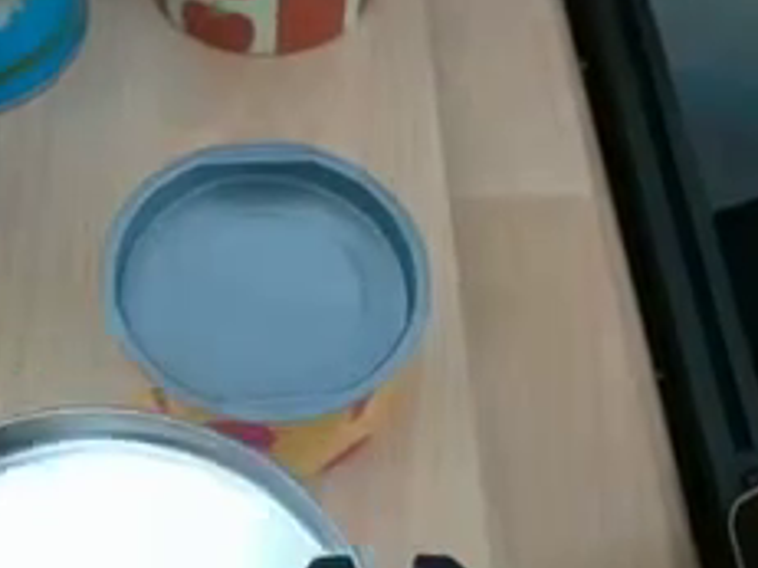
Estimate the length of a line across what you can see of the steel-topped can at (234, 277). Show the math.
Actual span ≈ 6.4 cm
Edge pixels: (115, 223), (411, 357)
Span in the image = √((411 − 115)² + (357 − 223)²) = 325 px
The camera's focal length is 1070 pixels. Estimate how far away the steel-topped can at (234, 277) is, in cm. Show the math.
Depth = focal length × actual span / span in the image = 1070 × 6.4 / 325 = 21.1 cm
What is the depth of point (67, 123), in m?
0.27
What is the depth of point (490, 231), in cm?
31.3
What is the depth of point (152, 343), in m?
0.20
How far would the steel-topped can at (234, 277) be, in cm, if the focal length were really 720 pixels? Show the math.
Depth = focal length × actual span / span in the image = 720 × 6.4 / 325 = 14.2 cm
